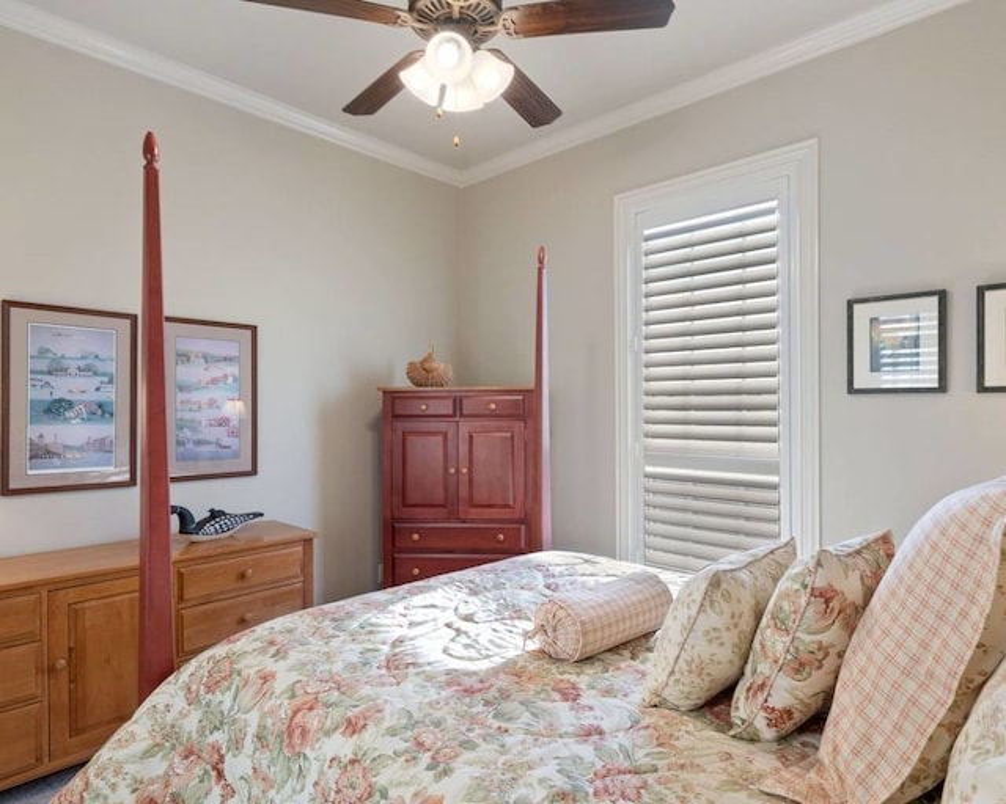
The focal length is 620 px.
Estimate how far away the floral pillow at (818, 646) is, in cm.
108.2
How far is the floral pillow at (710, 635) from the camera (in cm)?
120.0
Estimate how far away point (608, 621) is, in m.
1.51
